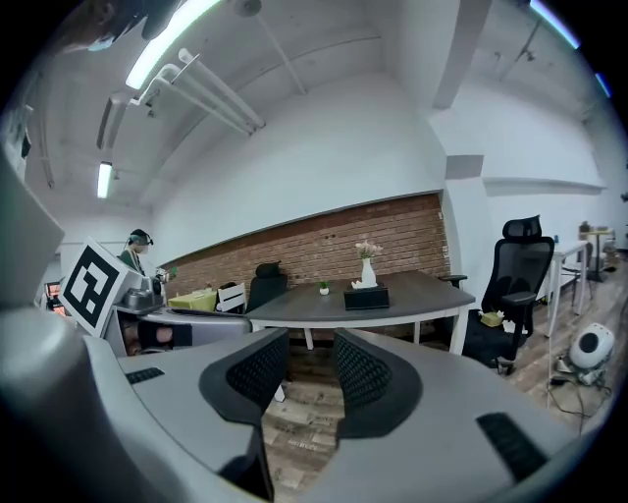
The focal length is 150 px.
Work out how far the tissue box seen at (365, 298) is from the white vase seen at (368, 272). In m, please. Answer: 0.44 metres
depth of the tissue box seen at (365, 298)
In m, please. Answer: 0.65 metres
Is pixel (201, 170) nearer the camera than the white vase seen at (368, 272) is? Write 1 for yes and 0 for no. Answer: 0
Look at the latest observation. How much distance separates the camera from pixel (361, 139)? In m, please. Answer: 1.17 metres
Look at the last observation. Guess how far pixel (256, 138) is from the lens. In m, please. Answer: 1.50 metres
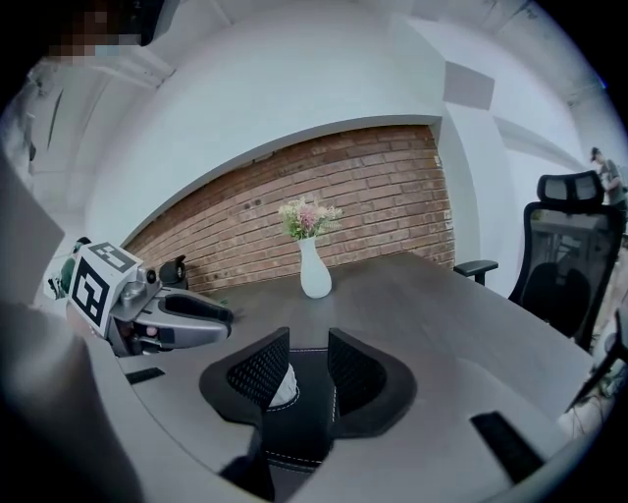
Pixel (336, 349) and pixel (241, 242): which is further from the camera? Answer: pixel (241, 242)
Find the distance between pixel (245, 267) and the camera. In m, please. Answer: 0.85 metres
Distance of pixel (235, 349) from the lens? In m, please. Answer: 0.31 metres
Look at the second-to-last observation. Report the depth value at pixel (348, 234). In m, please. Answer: 1.38 metres
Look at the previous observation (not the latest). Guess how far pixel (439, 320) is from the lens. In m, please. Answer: 0.78 metres
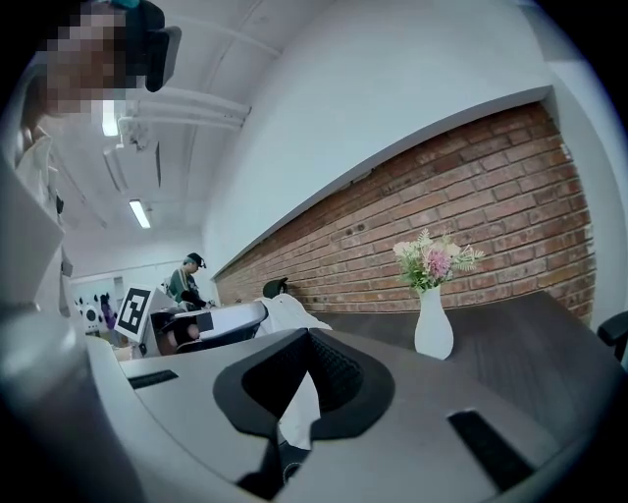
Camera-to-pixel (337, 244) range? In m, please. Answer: 0.82 metres
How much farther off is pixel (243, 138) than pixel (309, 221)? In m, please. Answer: 0.27 metres
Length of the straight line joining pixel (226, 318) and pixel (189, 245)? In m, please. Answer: 4.35 metres
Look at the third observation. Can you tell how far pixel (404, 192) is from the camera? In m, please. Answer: 0.54 metres
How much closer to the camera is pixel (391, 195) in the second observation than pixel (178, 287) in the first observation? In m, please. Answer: 1.64 metres
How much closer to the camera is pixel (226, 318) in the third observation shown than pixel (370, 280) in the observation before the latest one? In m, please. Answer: 0.38 metres
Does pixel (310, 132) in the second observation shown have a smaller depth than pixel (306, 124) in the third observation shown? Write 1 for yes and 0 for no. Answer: 1
